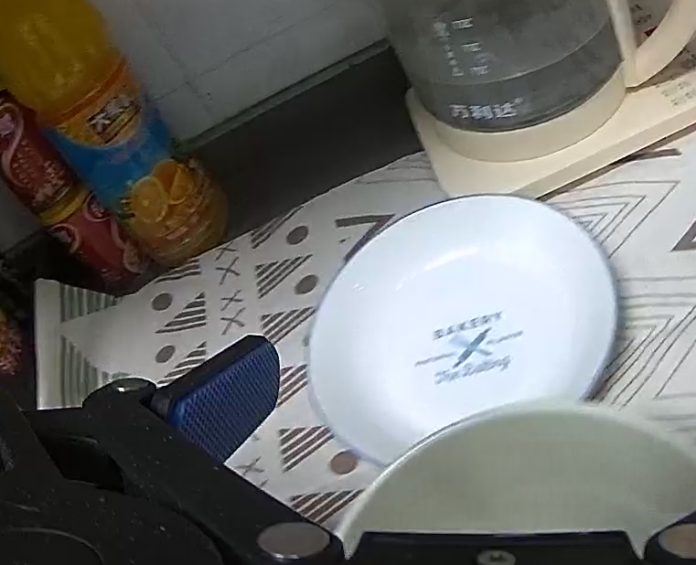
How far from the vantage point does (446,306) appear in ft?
1.31

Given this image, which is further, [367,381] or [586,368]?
[367,381]

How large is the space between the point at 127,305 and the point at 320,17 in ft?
0.92

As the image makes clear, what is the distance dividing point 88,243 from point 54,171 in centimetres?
6.6

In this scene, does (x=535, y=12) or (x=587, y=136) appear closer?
(x=535, y=12)

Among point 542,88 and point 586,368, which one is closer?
point 586,368

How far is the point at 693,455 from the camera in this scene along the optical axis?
0.626ft

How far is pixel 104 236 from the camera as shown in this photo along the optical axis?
536 mm

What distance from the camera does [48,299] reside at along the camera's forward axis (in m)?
0.49

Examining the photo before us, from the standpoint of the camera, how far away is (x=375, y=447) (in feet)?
1.15

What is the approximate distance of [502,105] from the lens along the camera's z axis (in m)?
0.38

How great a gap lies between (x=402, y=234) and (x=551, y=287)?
98 mm

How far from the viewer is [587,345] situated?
13.20 inches

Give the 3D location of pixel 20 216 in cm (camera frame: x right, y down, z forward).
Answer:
(-29.9, -4.8, 56.4)

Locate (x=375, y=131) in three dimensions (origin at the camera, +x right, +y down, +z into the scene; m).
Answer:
(0.020, -0.119, 0.527)

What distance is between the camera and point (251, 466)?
40.4cm

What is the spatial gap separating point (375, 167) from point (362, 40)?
11.5 cm
